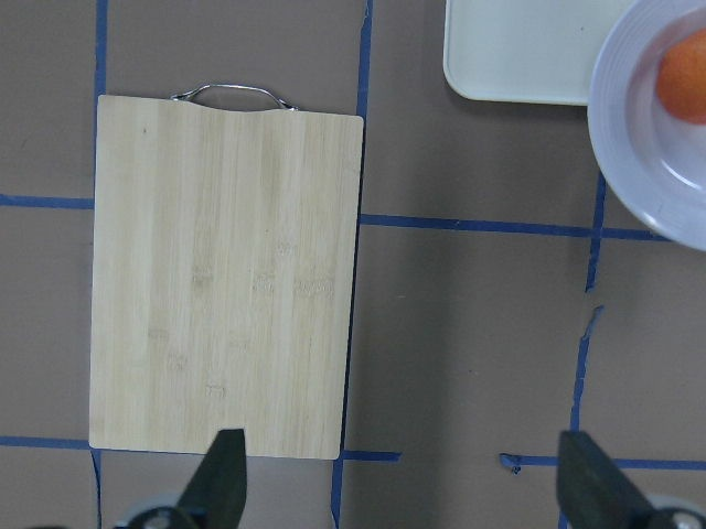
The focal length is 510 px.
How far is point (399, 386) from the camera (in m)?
0.514
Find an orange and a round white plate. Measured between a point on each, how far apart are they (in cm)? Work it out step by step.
Orange: pixel (682, 66), depth ≈ 42.1 cm
Round white plate: pixel (651, 154), depth ≈ 44.7 cm
Difference across the image ≈ 6.8 cm
Depth difference = 44.7 - 42.1 = 2.6 cm
Distance = √(difference across the image² + depth difference²) = √(6.8² + 2.6²) = 7.3 cm
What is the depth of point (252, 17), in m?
0.471
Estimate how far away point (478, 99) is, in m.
0.475
